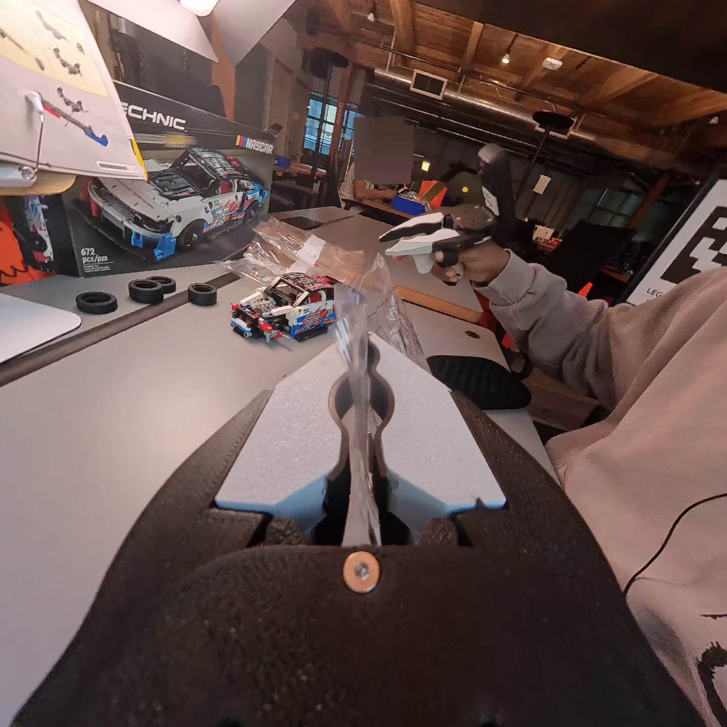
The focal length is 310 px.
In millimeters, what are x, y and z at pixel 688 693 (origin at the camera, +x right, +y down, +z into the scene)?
(213, 216, 200)

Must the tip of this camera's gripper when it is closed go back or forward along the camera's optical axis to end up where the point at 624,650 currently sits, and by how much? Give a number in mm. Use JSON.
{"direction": "back", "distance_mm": 107}

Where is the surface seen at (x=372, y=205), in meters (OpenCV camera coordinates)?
(0.081, -1.380, 2.670)

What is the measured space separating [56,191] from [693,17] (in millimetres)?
4633

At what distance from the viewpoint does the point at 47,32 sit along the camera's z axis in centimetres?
33.0

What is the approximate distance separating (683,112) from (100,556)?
7439mm

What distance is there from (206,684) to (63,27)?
2.011 ft

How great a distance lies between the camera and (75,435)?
0.261m

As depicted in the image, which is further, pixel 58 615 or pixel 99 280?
pixel 99 280

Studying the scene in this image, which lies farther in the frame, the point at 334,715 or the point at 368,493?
the point at 368,493

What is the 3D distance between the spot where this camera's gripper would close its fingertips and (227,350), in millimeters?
326

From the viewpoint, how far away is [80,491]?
227mm

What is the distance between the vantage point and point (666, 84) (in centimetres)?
423.3

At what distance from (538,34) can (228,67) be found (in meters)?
3.778

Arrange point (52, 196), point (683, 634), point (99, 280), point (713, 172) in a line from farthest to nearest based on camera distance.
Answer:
point (713, 172)
point (99, 280)
point (52, 196)
point (683, 634)

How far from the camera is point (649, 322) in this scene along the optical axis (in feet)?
1.329

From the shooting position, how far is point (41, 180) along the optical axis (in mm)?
315

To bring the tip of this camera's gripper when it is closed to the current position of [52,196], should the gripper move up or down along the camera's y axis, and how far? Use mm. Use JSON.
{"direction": "up", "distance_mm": 210}

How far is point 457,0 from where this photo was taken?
2.753 meters

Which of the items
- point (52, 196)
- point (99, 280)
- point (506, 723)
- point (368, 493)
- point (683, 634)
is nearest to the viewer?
point (506, 723)

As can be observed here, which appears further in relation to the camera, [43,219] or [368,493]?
[43,219]

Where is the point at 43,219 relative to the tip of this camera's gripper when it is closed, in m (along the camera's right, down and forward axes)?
(-0.442, -0.185, 0.269)

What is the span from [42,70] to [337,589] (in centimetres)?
55.2

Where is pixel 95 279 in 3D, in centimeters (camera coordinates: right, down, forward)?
(-42.1, -13.2, 47.9)

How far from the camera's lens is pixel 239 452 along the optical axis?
75 millimetres

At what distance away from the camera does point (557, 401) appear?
2.115 m

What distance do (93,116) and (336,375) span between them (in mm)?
518
